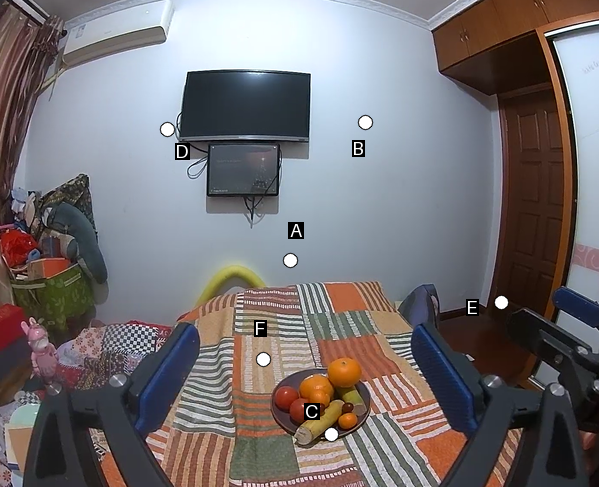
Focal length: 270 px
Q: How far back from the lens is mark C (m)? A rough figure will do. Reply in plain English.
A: Roughly 0.4 m.
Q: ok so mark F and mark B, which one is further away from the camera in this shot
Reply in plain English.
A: Farther: mark B
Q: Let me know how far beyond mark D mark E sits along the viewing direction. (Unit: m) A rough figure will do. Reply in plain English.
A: About 0.4 m.
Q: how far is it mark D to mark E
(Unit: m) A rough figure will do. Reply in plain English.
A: Roughly 2.8 m in a straight line.
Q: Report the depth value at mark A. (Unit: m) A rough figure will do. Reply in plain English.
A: 1.6 m or so.
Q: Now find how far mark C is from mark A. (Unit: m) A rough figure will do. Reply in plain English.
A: Around 1.2 m.
